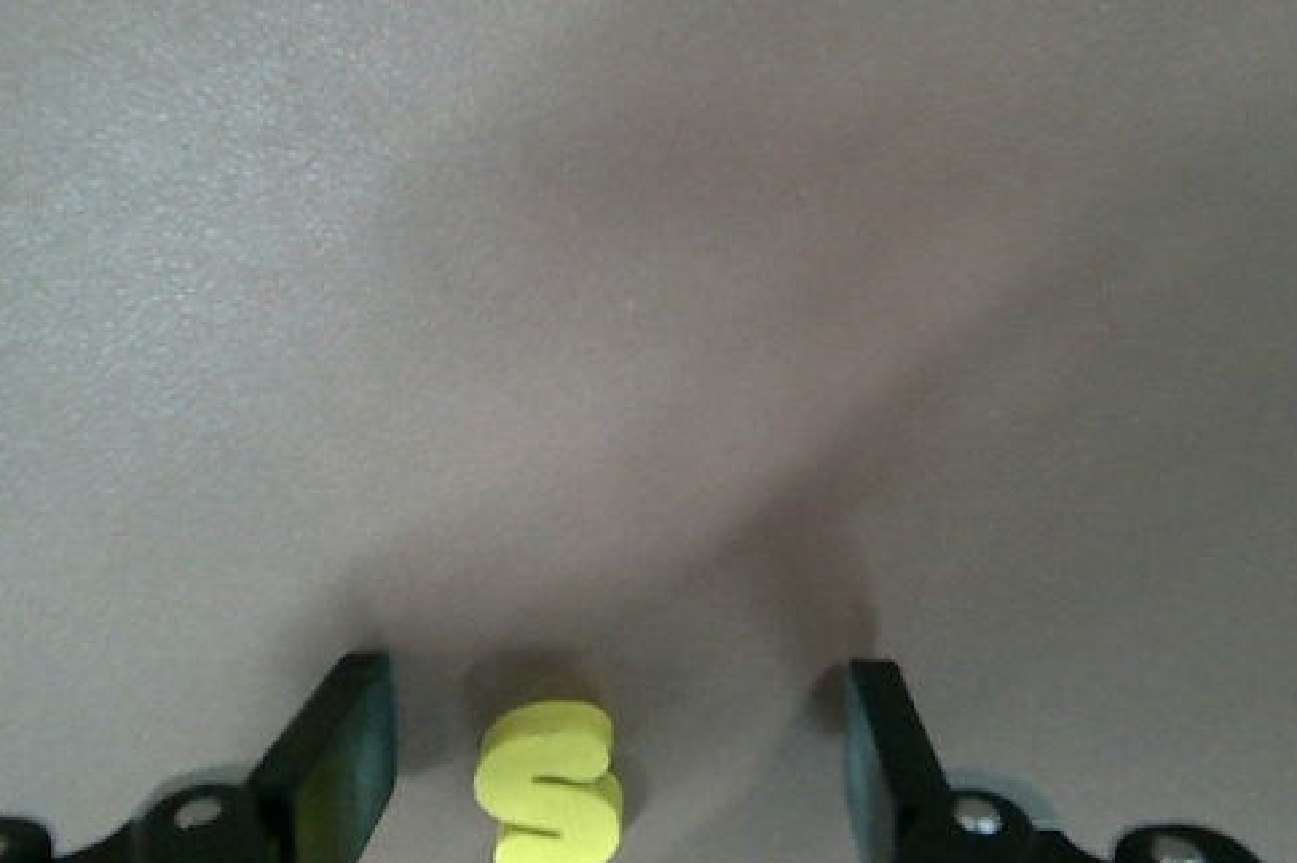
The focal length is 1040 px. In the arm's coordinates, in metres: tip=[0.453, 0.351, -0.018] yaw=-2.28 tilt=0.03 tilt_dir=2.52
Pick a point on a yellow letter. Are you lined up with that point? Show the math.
Yellow letter: pixel (542, 778)
Spot straight below the gripper: (627, 703)
Error right in the picture ~ -0.011 m
Error up in the picture ~ 0.000 m
Picture right, in the arm's axes = (cos(yaw), sin(yaw)) = (cos(-2.28), sin(-2.28)) = (-0.651, -0.759)
Picture up, in the arm's axes = (-sin(yaw), cos(yaw)) = (0.759, -0.651)
Move = error right * picture right + error up * picture up = -0.011 * (-0.651, -0.759) + 0.000 * (0.759, -0.651) = (0.007, 0.008) m
Goal = tip + move = (0.453, 0.351) + (0.007, 0.008) = (0.460, 0.359) m
Length of the move = sqrt(0.007**2 + 0.008**2) = 0.011 m
Lined up (within 0.02 m)? 0.011 < 0.02, so yes
